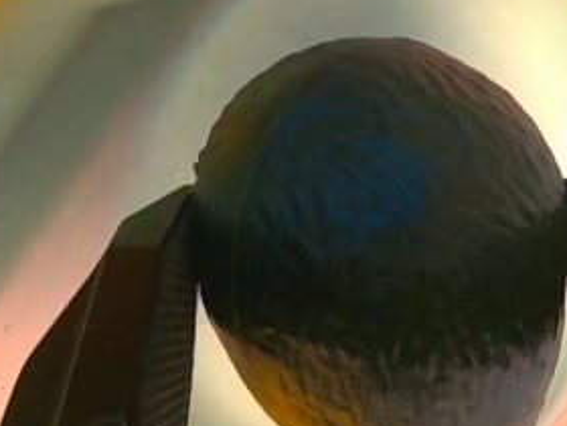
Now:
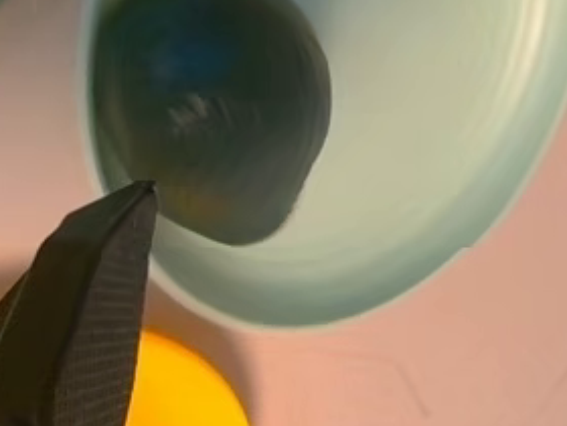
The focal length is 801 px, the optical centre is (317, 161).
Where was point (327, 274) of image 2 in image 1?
hidden
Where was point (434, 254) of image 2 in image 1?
hidden
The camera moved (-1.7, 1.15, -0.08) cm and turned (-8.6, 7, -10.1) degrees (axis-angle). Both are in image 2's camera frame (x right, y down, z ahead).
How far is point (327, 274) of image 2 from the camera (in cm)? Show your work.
Match in image 1: hidden, so can't triangulate
Depth: about 28.5 cm
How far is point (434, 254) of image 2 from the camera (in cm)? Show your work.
Match in image 1: hidden, so can't triangulate
Depth: about 30.7 cm
